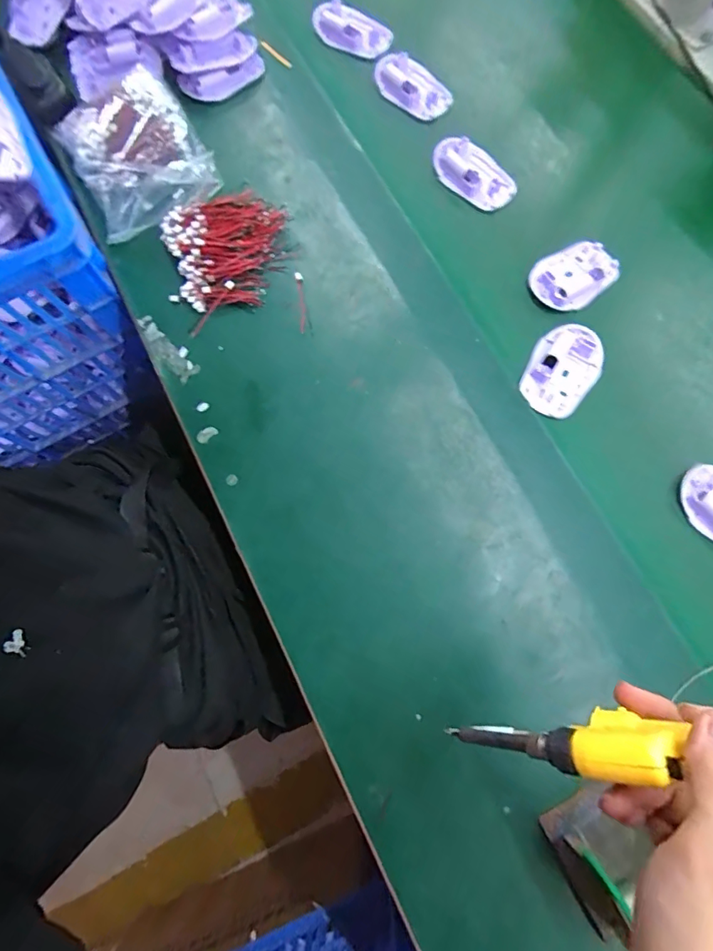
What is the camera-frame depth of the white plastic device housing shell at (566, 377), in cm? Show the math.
Edges: (592, 330), (534, 411)
Real size parallel to the image plane ≈ 9.7 cm
Size in pixels = sqrt((592 - 534)^2 + (411 - 330)^2) = 100 px
Focal length ≈ 460 px
Depth = focal length * real size / size in pixels = 460 * 9.7 / 100 = 44.6 cm
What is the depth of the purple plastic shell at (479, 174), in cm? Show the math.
Edges: (435, 145), (510, 202)
Real size parallel to the image plane ≈ 10.4 cm
Size in pixels = sqrt((510 - 435)^2 + (202 - 145)^2) = 94 px
Depth = focal length * real size / size in pixels = 460 * 10.4 / 94 = 50.9 cm
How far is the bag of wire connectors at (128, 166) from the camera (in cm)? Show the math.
Edges: (93, 99), (162, 222)
Real size parallel to the image plane ≈ 15.0 cm
Size in pixels = sqrt((162 - 93)^2 + (222 - 99)^2) = 141 px
Depth = focal length * real size / size in pixels = 460 * 15.0 / 141 = 48.9 cm
